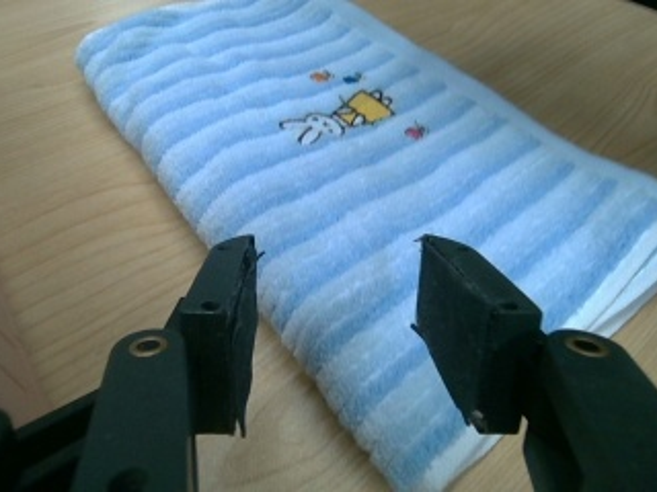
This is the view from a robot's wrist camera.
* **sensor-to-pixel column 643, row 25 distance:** 31.0 centimetres
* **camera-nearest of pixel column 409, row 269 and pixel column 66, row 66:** pixel column 409, row 269
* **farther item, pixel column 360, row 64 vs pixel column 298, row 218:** pixel column 360, row 64
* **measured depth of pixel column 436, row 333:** 9.6 centimetres
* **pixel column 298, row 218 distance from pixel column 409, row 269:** 4.4 centimetres
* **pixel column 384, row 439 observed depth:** 12.6 centimetres
